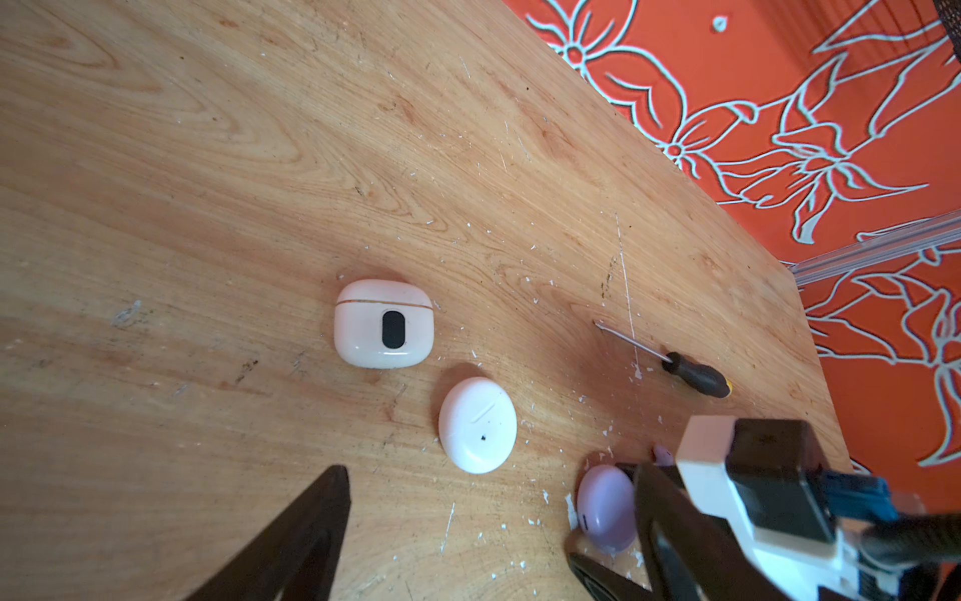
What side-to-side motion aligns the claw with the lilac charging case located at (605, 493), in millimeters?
Right by 80 millimeters
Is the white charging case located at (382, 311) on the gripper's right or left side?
Left
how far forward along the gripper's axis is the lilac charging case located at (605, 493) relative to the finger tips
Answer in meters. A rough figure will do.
Approximately 0.08 meters
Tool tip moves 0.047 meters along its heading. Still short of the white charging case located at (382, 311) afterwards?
Yes
